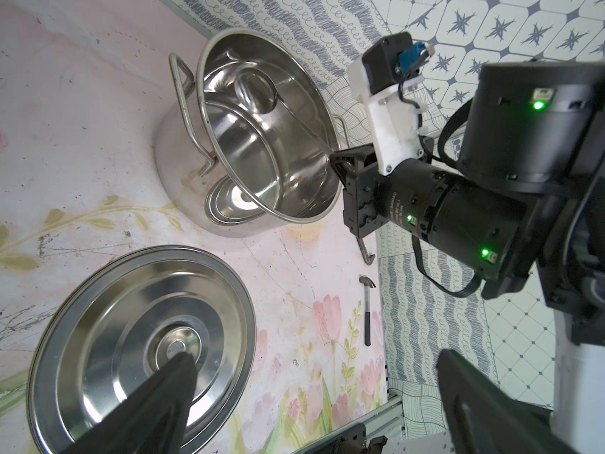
Quick one: depth of the surface at (x=263, y=318)? Answer: ~47.6 centimeters.
Looking at this photo, what's the depth of the surface at (x=151, y=231)? Answer: ~37.4 centimeters.
checking depth order, the surface at (x=350, y=406) or the surface at (x=103, y=309) nearer the camera? Answer: The surface at (x=103, y=309).
Which is closer to where the photo was taken from, the surface at (x=396, y=427) or the surface at (x=556, y=278)? Answer: The surface at (x=556, y=278).
is the surface at (x=375, y=109) closer than 40 centimeters to the camera Answer: Yes.
What's the 3D distance the surface at (x=263, y=318) to the surface at (x=556, y=278)? Answer: ~42.0 centimeters.
